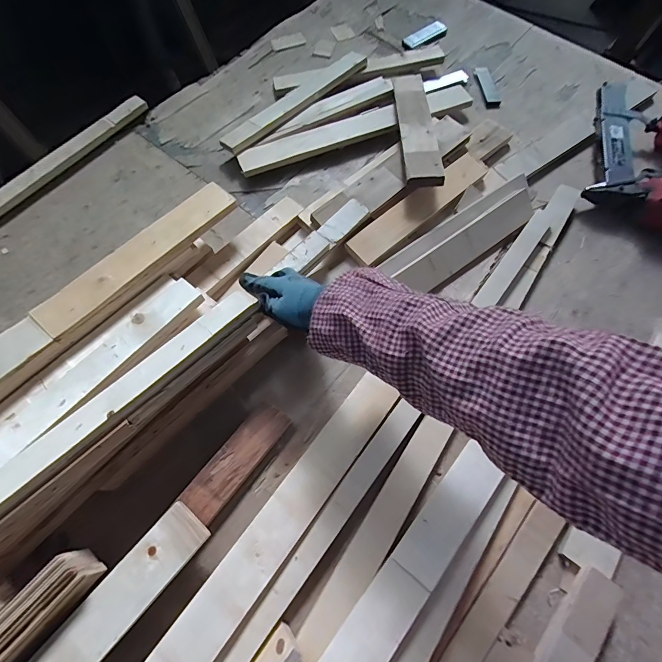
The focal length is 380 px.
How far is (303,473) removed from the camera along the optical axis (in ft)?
1.48

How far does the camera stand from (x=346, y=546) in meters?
0.43

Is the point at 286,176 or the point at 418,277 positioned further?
the point at 286,176

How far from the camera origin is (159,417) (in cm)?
44.6

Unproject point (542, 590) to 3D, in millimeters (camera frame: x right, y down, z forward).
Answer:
(237, 292, 427)

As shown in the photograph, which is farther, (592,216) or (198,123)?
(198,123)

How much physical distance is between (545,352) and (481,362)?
1.50 inches

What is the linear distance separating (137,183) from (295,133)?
11.41 inches

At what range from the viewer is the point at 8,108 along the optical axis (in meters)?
1.26

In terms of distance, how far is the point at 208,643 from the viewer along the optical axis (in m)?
0.38

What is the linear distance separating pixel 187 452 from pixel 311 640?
0.26m

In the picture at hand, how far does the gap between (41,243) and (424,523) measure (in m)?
0.69

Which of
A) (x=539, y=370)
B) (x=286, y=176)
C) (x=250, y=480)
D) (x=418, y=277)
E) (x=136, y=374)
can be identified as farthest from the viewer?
(x=286, y=176)

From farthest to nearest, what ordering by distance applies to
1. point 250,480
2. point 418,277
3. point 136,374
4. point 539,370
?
point 418,277
point 250,480
point 136,374
point 539,370

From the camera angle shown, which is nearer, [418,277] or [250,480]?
[250,480]

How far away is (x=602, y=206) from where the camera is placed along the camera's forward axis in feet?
2.05

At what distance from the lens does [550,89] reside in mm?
760

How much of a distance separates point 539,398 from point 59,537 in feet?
1.75

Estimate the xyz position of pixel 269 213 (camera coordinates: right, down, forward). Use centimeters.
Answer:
(-9.4, -18.1, 58.5)

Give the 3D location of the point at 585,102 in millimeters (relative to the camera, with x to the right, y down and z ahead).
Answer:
(484, -435, 723)

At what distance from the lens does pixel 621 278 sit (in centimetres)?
58.9

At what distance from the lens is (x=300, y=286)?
1.338ft

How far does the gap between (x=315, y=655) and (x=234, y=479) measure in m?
0.19
